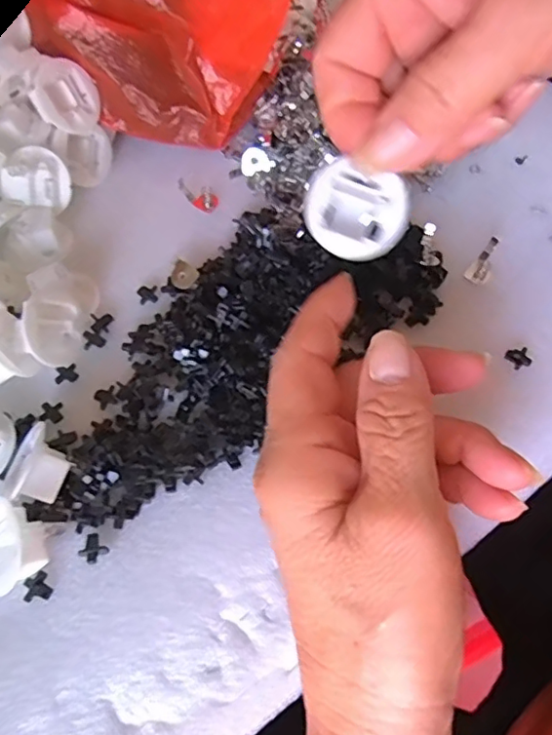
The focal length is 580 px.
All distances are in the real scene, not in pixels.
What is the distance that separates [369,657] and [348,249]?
124 mm

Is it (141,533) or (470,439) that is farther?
(141,533)

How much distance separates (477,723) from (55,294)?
0.383 metres

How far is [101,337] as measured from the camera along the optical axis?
0.254 meters

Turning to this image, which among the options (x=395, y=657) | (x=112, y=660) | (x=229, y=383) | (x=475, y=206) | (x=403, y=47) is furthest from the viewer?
(x=475, y=206)

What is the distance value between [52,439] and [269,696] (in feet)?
0.416

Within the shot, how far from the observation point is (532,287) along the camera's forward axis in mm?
266

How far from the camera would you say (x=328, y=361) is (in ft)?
0.648

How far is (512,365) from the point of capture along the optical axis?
0.246 meters

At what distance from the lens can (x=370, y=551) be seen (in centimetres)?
15.3

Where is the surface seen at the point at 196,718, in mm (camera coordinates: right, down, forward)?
(-27, 120, 197)

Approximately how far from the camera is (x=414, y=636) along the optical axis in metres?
0.147

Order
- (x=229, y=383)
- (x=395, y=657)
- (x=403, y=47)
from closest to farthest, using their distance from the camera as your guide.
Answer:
(x=395, y=657)
(x=403, y=47)
(x=229, y=383)

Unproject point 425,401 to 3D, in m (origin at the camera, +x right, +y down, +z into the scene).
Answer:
(0.045, 0.010, 0.172)

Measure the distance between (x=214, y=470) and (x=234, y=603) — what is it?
50 mm

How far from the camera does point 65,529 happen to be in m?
0.218

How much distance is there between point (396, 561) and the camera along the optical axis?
150 mm

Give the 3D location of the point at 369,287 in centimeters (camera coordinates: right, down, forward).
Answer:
(4.2, -3.6, 26.1)

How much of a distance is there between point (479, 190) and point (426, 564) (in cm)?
21.0

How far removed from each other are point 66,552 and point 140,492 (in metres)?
0.034

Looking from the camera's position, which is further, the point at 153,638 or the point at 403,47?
the point at 153,638

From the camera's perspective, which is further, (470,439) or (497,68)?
(470,439)

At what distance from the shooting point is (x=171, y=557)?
21.5 centimetres
